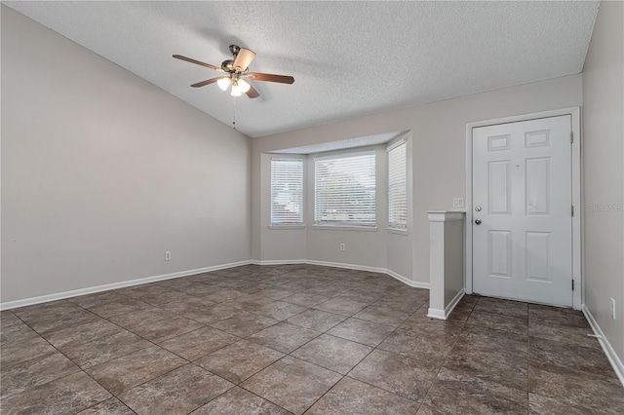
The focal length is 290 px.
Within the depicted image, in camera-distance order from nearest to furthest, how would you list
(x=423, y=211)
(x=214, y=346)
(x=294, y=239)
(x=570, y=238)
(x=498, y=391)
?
(x=498, y=391), (x=214, y=346), (x=570, y=238), (x=423, y=211), (x=294, y=239)

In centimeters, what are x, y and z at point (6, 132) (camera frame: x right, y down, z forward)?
(-332, -81, 312)

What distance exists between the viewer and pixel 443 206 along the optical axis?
12.4 ft

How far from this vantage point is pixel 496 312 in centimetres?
300

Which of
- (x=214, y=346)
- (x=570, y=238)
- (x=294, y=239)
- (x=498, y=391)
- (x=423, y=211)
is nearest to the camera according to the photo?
(x=498, y=391)

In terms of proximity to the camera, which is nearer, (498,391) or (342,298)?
(498,391)

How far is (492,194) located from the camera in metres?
3.52

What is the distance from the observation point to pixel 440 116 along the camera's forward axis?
3.82 metres

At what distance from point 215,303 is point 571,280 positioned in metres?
3.94

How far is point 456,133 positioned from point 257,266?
4.07 metres

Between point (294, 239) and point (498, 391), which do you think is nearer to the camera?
point (498, 391)

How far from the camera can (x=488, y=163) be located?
354 centimetres

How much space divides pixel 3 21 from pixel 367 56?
3.97 m

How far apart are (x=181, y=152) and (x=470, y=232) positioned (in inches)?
176

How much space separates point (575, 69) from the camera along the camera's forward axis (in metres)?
3.02

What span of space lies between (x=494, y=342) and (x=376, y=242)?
2.81 meters

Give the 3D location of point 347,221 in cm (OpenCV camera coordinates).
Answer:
(67, 27, 546)

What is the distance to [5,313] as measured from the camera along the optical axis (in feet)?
9.85

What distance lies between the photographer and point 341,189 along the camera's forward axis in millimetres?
5520

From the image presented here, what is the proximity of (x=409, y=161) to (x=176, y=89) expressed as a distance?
368 centimetres

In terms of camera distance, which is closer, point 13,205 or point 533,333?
point 533,333

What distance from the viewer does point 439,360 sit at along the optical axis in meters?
2.01

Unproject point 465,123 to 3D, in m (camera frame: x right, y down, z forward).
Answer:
(1.95, -1.07, 3.66)
